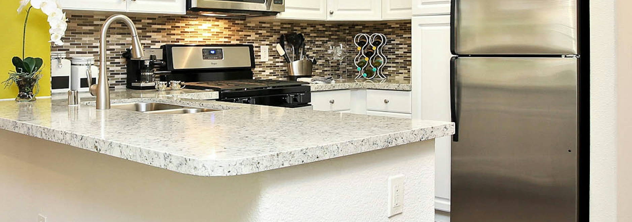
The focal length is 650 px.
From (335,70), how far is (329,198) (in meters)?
3.48

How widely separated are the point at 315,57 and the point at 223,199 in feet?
11.7

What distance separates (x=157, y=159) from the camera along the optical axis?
137 centimetres

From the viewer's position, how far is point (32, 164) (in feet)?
7.54

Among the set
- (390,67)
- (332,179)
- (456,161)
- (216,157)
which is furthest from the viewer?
(390,67)

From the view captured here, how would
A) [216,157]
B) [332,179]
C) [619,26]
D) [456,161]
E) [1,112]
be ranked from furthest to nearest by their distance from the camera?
[456,161] > [619,26] > [1,112] > [332,179] > [216,157]

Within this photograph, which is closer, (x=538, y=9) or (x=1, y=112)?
(x=1, y=112)

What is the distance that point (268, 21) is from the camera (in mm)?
4688

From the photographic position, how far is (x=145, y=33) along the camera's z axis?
400cm

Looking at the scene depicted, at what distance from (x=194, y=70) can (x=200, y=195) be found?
8.49ft

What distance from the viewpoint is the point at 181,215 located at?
5.43 ft

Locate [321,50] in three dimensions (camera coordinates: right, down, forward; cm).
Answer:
(3, -47, 506)

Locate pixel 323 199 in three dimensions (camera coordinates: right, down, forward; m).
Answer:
(0.02, 0.21, 1.61)

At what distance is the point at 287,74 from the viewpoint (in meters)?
4.81

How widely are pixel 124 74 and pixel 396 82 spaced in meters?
1.78

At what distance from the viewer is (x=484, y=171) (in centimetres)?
353

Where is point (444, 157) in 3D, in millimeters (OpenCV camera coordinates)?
(736, 263, 3822)

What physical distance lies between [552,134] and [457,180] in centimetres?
60

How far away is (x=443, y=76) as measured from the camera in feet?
12.4

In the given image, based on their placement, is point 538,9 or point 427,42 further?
point 427,42

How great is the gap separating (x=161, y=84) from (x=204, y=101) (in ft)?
3.25

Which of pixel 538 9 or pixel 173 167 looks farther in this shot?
pixel 538 9

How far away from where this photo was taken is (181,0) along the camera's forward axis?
12.2 ft
